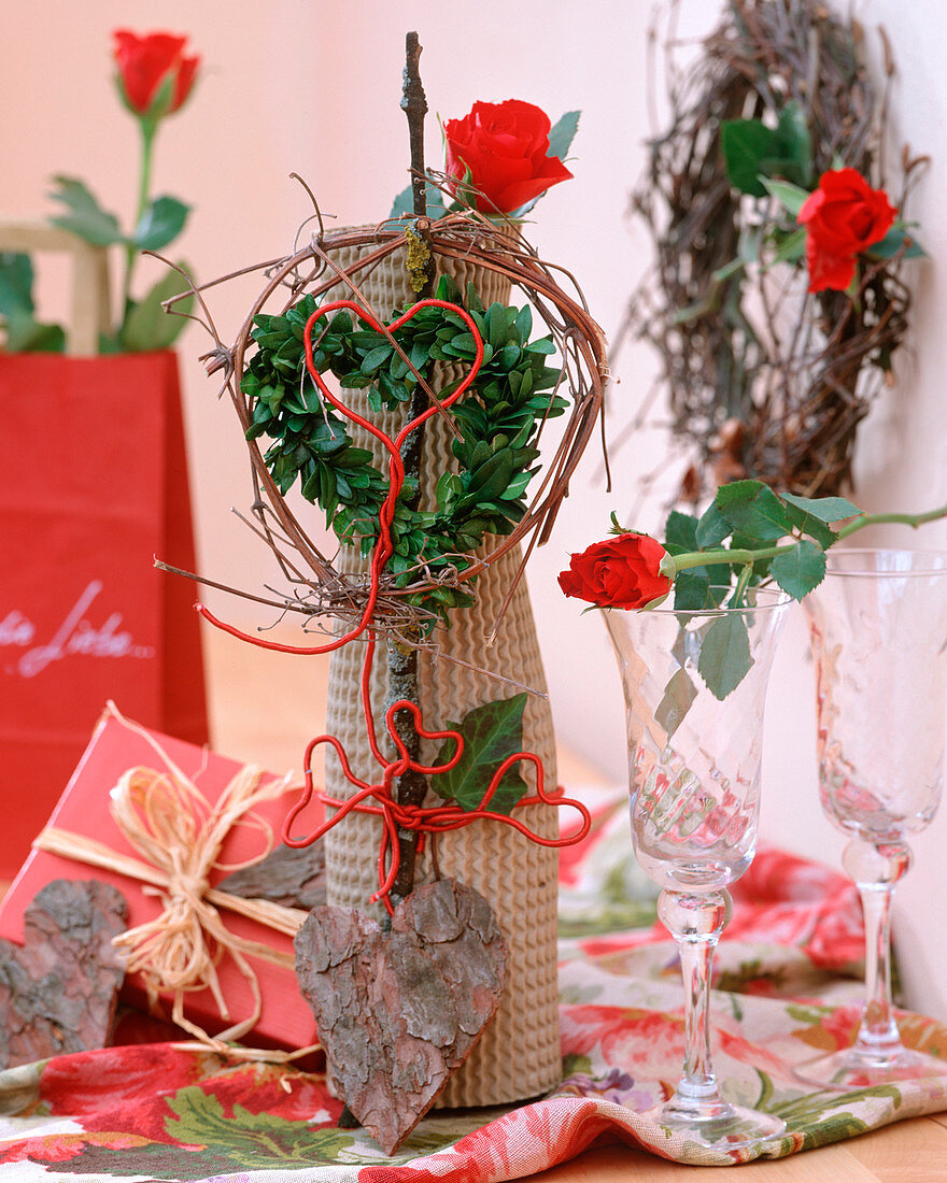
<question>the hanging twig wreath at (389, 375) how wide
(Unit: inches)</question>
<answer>5.8 in</answer>
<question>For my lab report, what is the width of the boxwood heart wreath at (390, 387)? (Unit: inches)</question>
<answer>Just about 4.3 in.</answer>
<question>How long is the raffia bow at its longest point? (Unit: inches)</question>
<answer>Probably 6.2 in.</answer>
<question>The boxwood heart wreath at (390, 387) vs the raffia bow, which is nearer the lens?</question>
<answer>Pretty sure it's the boxwood heart wreath.</answer>
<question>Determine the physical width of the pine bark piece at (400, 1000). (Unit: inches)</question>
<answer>The pine bark piece at (400, 1000): about 2.9 in.</answer>
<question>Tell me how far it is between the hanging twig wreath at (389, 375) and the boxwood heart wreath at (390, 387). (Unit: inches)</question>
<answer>That's roughly 0.2 in.</answer>
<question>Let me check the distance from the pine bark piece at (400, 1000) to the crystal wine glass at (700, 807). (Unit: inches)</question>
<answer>That's roughly 5.2 in.</answer>
